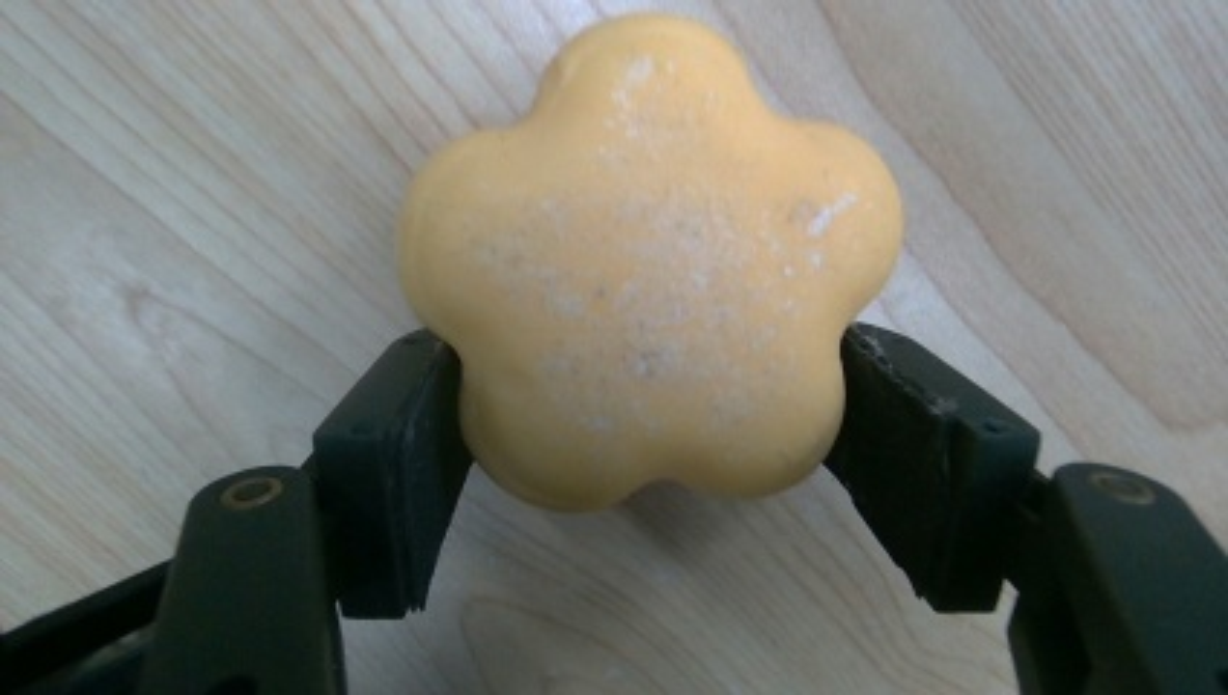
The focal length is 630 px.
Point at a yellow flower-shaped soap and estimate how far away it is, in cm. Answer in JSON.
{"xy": [650, 238], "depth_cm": 6.9}
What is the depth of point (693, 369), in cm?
7.1
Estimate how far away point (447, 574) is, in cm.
11.2
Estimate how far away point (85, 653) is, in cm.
5.6
